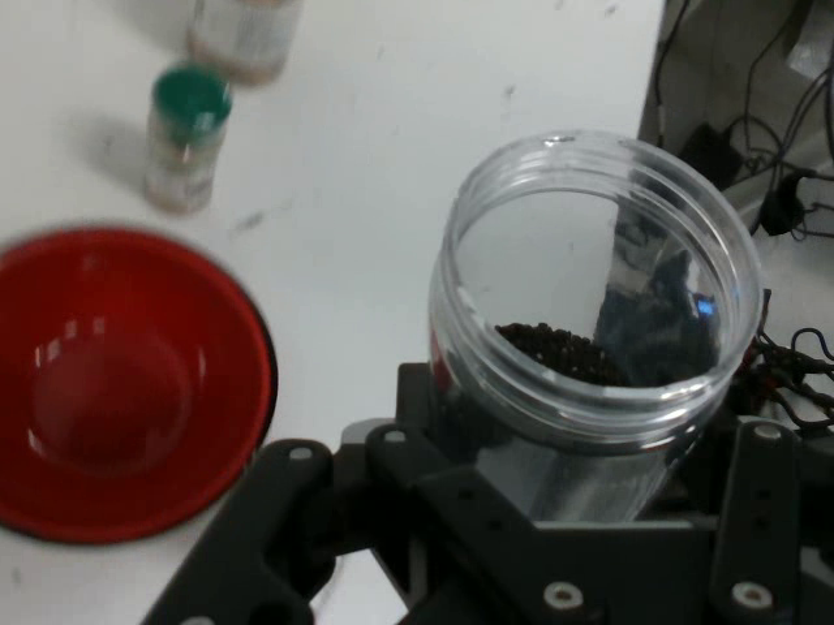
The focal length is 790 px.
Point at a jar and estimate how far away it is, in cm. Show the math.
Location: (241, 38)
Endpoints: (189, 42), (291, 42)
Apparent span = 291 - 189 = 102 px
Physical span ~ 6.2 cm
Depth = focal length * physical span / apparent span = 790 * 6.2 / 102 = 48.0 cm
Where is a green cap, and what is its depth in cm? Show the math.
Location: (192, 98)
Endpoints: (174, 68), (213, 133)
Apparent span = sqrt((213 - 174)**2 + (133 - 68)**2) = 76 px
Physical span ~ 3.5 cm
Depth = focal length * physical span / apparent span = 790 * 3.5 / 76 = 36.4 cm
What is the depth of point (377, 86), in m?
0.532
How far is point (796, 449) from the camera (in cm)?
13.7
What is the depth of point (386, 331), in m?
0.483
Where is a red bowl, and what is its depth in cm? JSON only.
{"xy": [140, 371], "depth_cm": 41.8}
